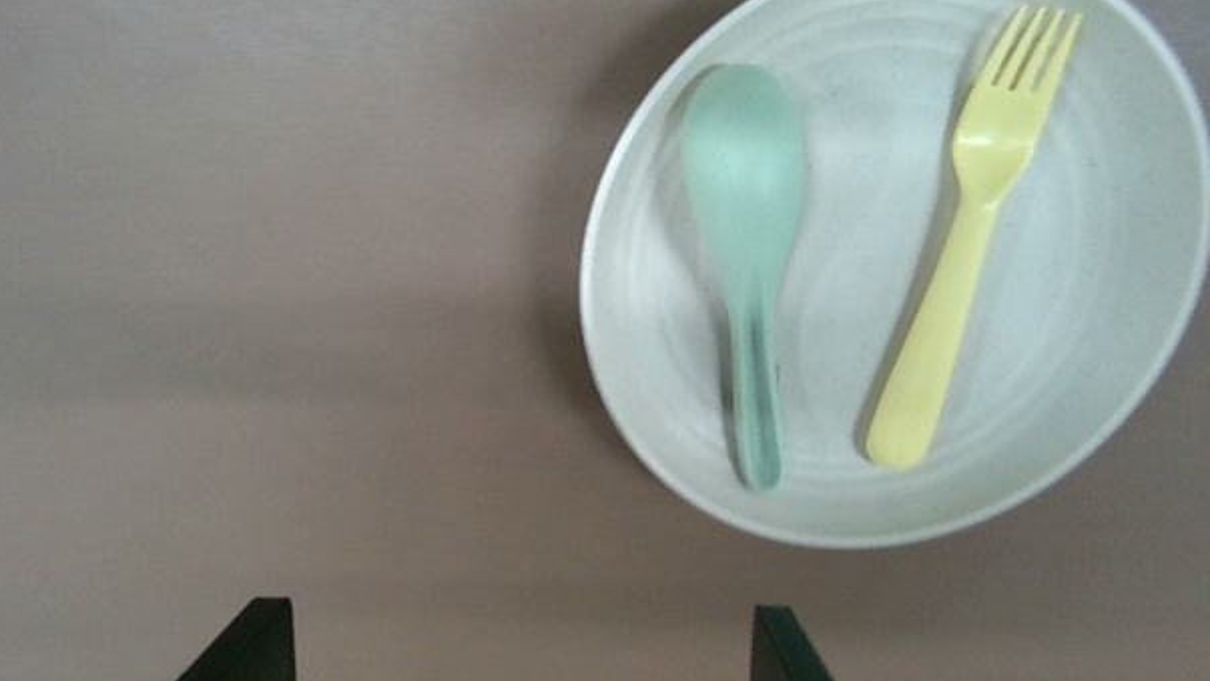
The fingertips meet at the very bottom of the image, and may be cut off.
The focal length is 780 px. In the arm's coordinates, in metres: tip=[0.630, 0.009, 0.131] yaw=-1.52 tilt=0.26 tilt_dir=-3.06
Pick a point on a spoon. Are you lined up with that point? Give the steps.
Spoon: pixel (745, 205)
Going straight down, the gripper lands at: (541, 398)
Error right in the picture: about 0.068 m
Error up in the picture: about 0.074 m
Picture right, in the arm's axes = (cos(yaw), sin(yaw)) = (cos(-1.52), sin(-1.52)) = (0.051, -0.999)
Picture up, in the arm's axes = (-sin(yaw), cos(yaw)) = (0.999, 0.051)
Move = error right * picture right + error up * picture up = 0.068 * (0.051, -0.999) + 0.074 * (0.999, 0.051) = (0.077, -0.064) m
New position = tip + move = (0.630, 0.009) + (0.077, -0.064) = (0.707, -0.055) m
Length of the move = sqrt(0.077^2 + (-0.064)^2) = 0.100 m
Lined up (within 0.02 m)? 0.100 >= 0.02, so no
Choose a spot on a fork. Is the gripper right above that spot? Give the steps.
Fork: pixel (962, 274)
Going straight down, the gripper lands at: (541, 398)
Error right in the picture: about 0.147 m
Error up in the picture: about 0.047 m
Picture right, in the arm's axes = (cos(yaw), sin(yaw)) = (cos(-1.52), sin(-1.52)) = (0.051, -0.999)
Picture up, in the arm's axes = (-sin(yaw), cos(yaw)) = (0.999, 0.051)
Move = error right * picture right + error up * picture up = 0.147 * (0.051, -0.999) + 0.047 * (0.999, 0.051) = (0.054, -0.144) m
New position = tip + move = (0.630, 0.009) + (0.054, -0.144) = (0.684, -0.135) m
Length of the move = sqrt(0.054^2 + (-0.144)^2) = 0.154 m
Lined up (within 0.02 m)? 0.154 >= 0.02, so no
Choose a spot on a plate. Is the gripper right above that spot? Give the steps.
Plate: pixel (1112, 364)
Going straight down, the gripper lands at: (541, 398)
Error right in the picture: about 0.205 m
Error up in the picture: about 0.013 m
Picture right, in the arm's axes = (cos(yaw), sin(yaw)) = (cos(-1.52), sin(-1.52)) = (0.051, -0.999)
Picture up, in the arm's axes = (-sin(yaw), cos(yaw)) = (0.999, 0.051)
Move = error right * picture right + error up * picture up = 0.205 * (0.051, -0.999) + 0.013 * (0.999, 0.051) = (0.023, -0.204) m
New position = tip + move = (0.630, 0.009) + (0.023, -0.204) = (0.653, -0.195) m
Length of the move = sqrt(0.023^2 + (-0.204)^2) = 0.205 m
Lined up (within 0.02 m)? 0.205 >= 0.02, so no
